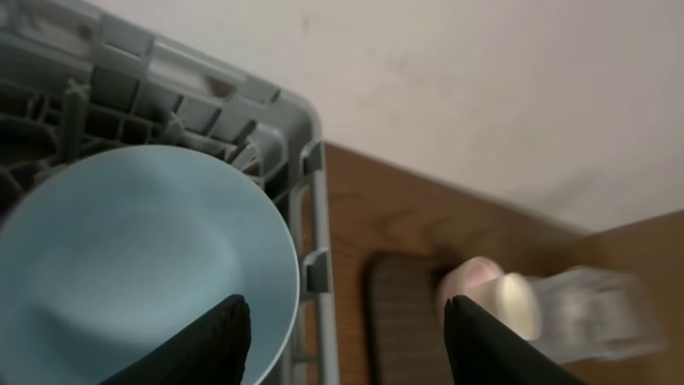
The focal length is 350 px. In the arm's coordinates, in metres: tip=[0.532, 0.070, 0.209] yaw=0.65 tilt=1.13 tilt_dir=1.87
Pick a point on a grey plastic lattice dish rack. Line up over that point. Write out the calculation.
Grey plastic lattice dish rack: pixel (108, 89)
Spot straight below the gripper: (159, 369)
Error right in the picture: about -0.096 m
Error up in the picture: about 0.180 m
Picture right, in the arm's axes = (cos(yaw), sin(yaw)) = (cos(0.65), sin(0.65)) = (0.796, 0.605)
Picture up, in the arm's axes = (-sin(yaw), cos(yaw)) = (-0.605, 0.796)
Move = error right * picture right + error up * picture up = -0.096 * (0.796, 0.605) + 0.180 * (-0.605, 0.796) = (-0.185, 0.085) m
Goal = tip + move = (0.532, 0.070) + (-0.185, 0.085) = (0.347, 0.155) m
Distance to move = sqrt((-0.185)^2 + 0.085^2) = 0.204 m
Already lined up (within 0.02 m)? 0.204 >= 0.02, so no
